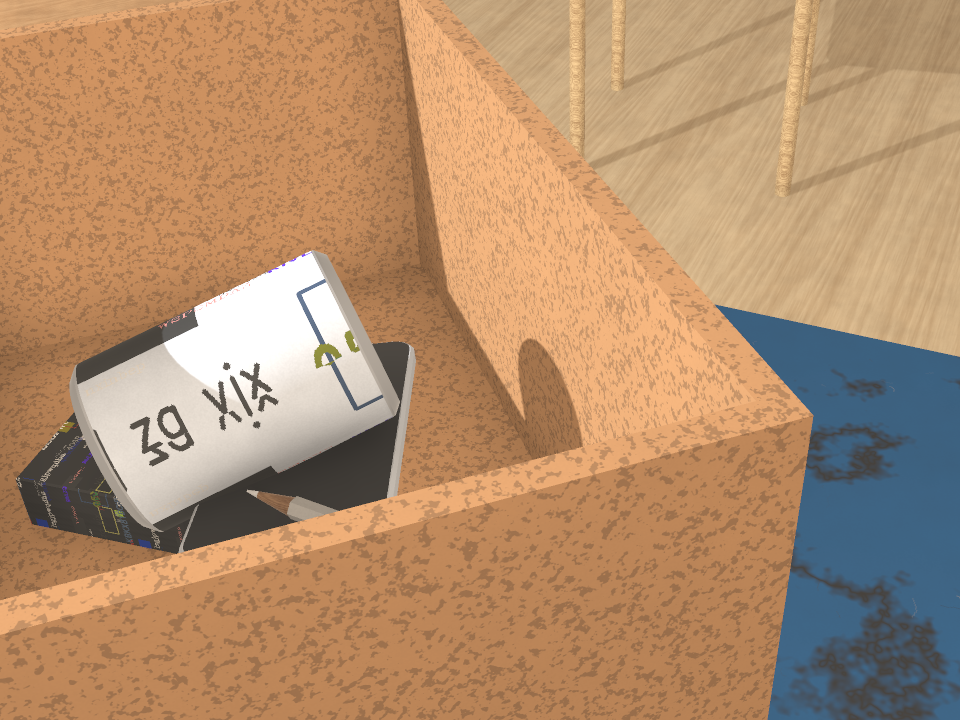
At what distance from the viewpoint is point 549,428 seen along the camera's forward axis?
531 millimetres

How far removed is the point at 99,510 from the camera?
52.8cm

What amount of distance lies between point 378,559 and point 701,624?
4.37 inches

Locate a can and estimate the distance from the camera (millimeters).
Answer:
[231, 392], 457 millimeters

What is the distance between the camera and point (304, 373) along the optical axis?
46.0 cm

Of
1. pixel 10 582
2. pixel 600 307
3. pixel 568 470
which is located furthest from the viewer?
pixel 10 582

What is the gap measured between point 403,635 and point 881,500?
0.976 ft

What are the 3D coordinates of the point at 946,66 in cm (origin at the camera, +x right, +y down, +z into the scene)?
(99.4, -62.5, 264.5)

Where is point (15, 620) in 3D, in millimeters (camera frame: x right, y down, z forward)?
(-106, 59, 282)

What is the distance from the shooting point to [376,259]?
0.697 metres

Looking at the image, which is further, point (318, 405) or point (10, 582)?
point (10, 582)

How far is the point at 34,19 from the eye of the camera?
2927mm

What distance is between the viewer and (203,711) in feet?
1.034

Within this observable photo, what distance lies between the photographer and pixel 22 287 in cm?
63.6

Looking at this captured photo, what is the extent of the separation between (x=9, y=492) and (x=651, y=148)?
6.484 feet

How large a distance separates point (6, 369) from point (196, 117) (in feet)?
0.543

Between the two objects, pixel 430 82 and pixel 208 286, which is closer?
pixel 430 82

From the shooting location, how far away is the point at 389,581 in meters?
0.311
